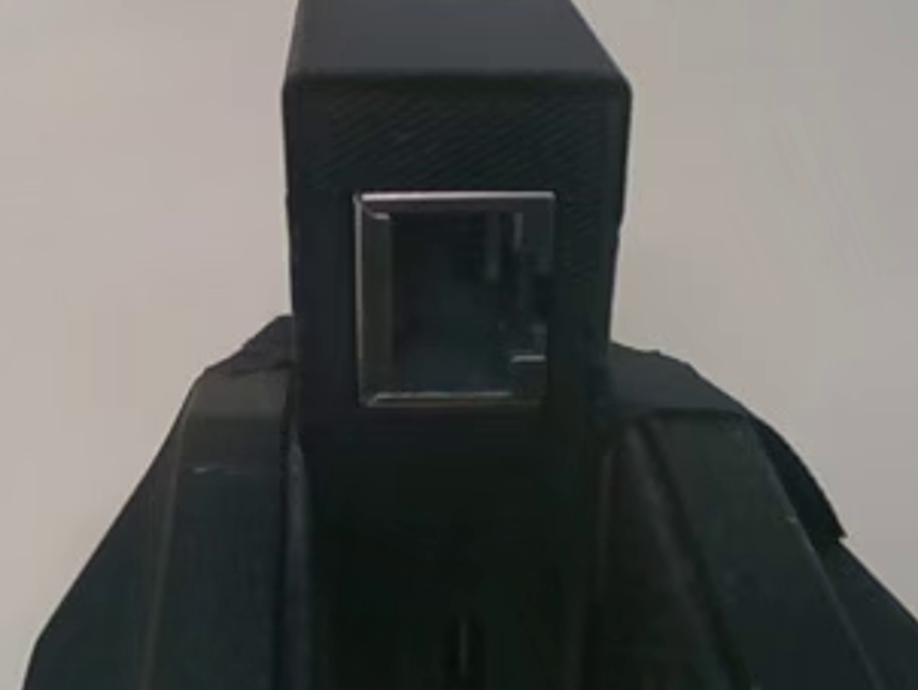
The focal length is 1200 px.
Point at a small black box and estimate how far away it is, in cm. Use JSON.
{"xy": [454, 417], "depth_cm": 7.6}
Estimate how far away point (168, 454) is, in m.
0.07
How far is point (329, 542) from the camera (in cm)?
7.8
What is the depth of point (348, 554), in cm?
7.8
